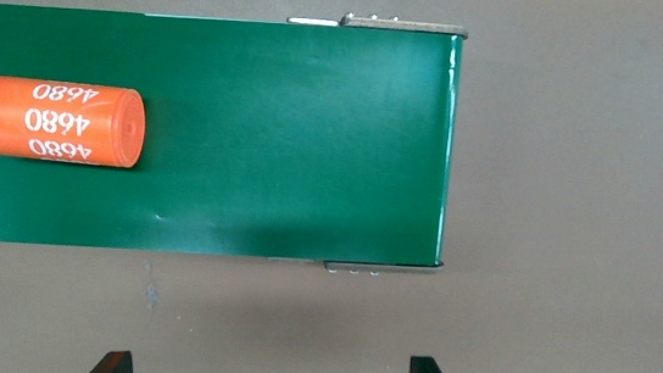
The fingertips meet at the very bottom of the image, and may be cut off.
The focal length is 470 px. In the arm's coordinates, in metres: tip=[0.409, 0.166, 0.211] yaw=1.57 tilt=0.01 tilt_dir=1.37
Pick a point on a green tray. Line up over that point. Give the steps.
Green tray: pixel (299, 139)
Where the gripper would land: (285, 260)
Gap right in the picture ≈ 0.010 m
Gap up in the picture ≈ 0.078 m
Picture right, in the arm's axes = (cos(yaw), sin(yaw)) = (cos(1.57), sin(1.57)) = (0.001, 1.000)
Picture up, in the arm's axes = (-sin(yaw), cos(yaw)) = (-1.000, 0.001)
Move = gap right × picture right + gap up × picture up = 0.010 × (0.001, 1.000) + 0.078 × (-1.000, 0.001) = (-0.078, 0.010) m
Goal = tip + move = (0.409, 0.166) + (-0.078, 0.010) = (0.331, 0.176) m
Length of the move = √((-0.078)² + 0.010²) = 0.079 m
Already lined up (within 0.02 m)? 0.079 ≥ 0.02, so no
